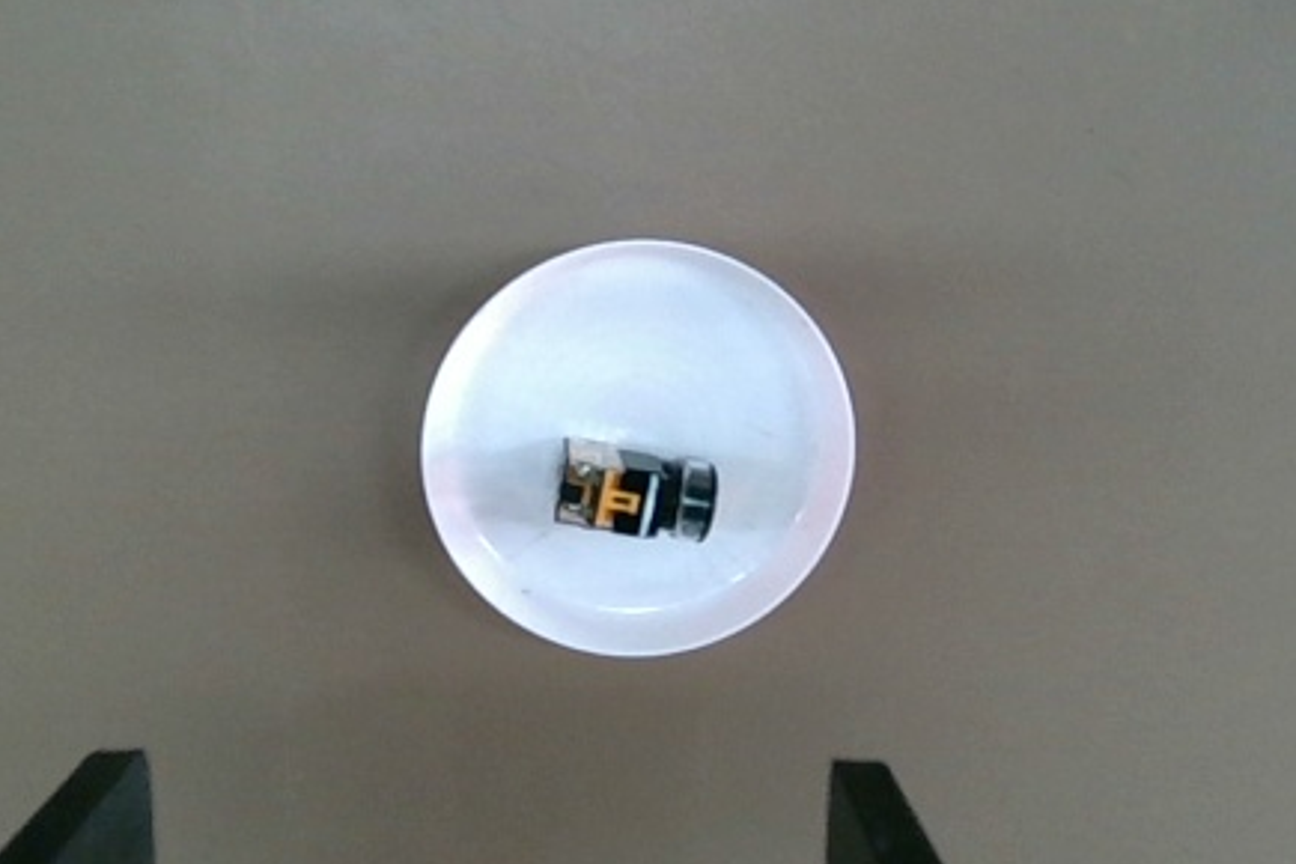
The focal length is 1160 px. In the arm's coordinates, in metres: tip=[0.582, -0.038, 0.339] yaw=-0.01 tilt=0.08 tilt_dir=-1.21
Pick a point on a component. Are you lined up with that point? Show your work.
Component: at (618, 490)
Going straight down, the gripper lands at: (521, 361)
Offset right in the picture: about 0.038 m
Offset up in the picture: about -0.050 m
Picture right, in the arm's axes = (cos(yaw), sin(yaw)) = (cos(-0.01), sin(-0.01)) = (1.000, -0.010)
Picture up, in the arm's axes = (-sin(yaw), cos(yaw)) = (0.010, 1.000)
Move = offset right * picture right + offset up * picture up = 0.038 * (1.000, -0.010) + (-0.050) * (0.010, 1.000) = (0.037, -0.050) m
New position = tip + move = (0.582, -0.038) + (0.037, -0.050) = (0.619, -0.088) m
Distance to move = sqrt(0.037^2 + (-0.050)^2) = 0.062 m
Lined up (within 0.02 m)? 0.062 >= 0.02, so no
